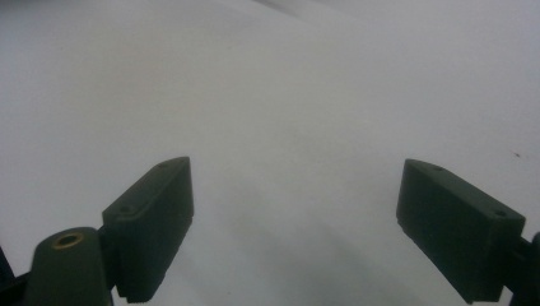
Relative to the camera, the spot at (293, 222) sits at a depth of 14.8 cm.
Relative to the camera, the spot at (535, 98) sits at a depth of 19.7 cm.
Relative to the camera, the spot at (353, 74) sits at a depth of 21.4 cm.
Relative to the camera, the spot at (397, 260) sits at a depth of 13.6 cm.
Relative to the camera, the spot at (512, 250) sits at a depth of 6.6 cm.
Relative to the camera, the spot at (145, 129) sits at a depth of 18.7 cm.
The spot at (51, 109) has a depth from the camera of 20.1 cm.
